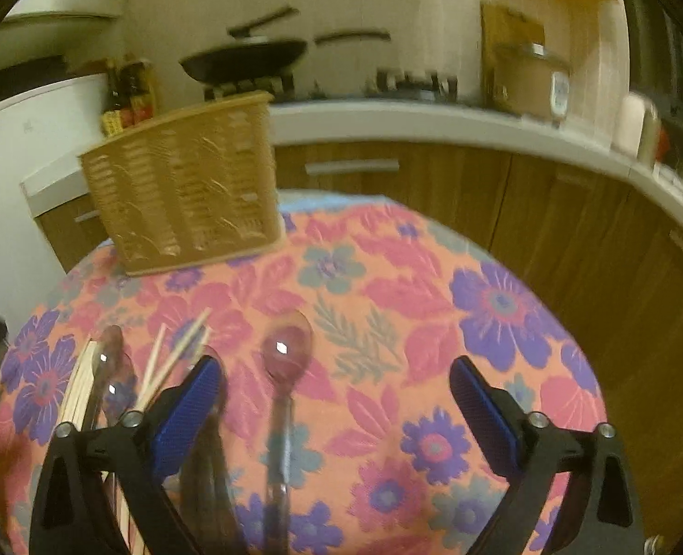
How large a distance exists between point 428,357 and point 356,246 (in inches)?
5.22

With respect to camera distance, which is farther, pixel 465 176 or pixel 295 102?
pixel 465 176

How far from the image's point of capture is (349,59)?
0.736 metres

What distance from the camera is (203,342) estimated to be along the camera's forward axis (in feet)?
0.610

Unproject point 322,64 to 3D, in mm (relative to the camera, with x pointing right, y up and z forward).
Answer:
(-59, 698, 737)

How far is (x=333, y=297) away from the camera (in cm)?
22.2

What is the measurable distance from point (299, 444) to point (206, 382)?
0.244ft

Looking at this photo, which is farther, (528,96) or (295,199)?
(528,96)

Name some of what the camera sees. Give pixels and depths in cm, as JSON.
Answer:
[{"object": "spoon", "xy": [283, 389], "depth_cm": 16.3}]

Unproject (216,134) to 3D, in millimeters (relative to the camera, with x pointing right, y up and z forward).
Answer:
(-96, 111, 185)

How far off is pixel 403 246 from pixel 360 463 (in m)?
0.199

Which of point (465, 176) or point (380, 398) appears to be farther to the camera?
point (465, 176)

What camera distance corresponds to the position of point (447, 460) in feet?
0.413

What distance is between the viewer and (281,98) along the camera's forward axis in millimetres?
543

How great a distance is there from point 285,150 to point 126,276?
27.4cm

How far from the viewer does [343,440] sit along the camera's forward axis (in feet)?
0.456

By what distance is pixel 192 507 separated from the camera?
0.101 m

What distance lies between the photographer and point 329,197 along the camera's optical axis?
35.1 centimetres
